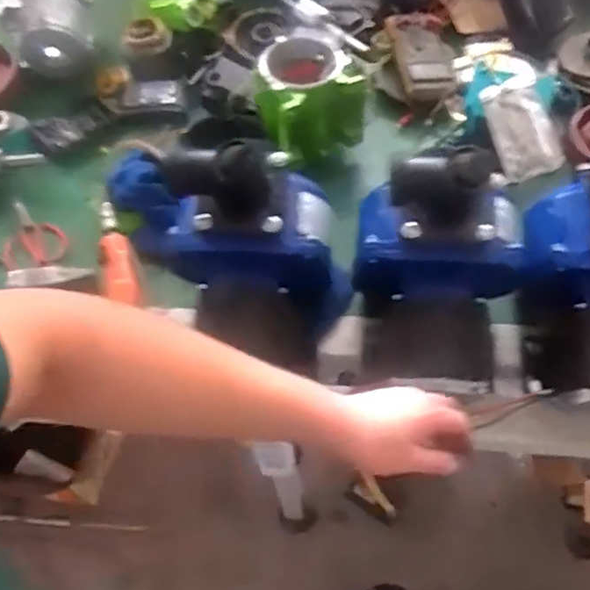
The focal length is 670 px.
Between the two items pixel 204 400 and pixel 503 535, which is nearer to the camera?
pixel 204 400

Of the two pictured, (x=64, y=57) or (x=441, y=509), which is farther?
(x=441, y=509)

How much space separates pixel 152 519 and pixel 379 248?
1080mm

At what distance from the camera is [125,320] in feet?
1.68

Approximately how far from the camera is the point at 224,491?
5.189 ft

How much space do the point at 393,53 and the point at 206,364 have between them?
30.52 inches

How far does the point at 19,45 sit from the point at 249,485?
1037 mm

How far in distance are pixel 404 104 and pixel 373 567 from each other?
0.96 meters

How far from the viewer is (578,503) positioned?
4.652ft

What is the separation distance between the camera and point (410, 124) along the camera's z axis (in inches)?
43.62

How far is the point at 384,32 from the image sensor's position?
1.12 m

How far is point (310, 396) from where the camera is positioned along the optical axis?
1.874 feet

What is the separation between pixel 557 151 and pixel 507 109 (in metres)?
0.10

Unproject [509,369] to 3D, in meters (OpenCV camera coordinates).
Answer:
(0.284, 0.098, 0.888)

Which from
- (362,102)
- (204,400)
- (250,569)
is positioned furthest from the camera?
(250,569)

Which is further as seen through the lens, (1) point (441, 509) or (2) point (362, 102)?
(1) point (441, 509)

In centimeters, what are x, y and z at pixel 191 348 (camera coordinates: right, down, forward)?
(-8.1, 4.2, 53.3)

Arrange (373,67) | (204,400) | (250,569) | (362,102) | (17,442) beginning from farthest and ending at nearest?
(250,569), (17,442), (373,67), (362,102), (204,400)

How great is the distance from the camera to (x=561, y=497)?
146.8 centimetres

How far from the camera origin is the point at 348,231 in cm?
118.3

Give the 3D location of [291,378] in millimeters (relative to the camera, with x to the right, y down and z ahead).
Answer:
(-3, 71, 574)

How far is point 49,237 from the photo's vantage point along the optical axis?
104.3 cm

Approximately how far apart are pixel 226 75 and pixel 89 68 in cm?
27.2
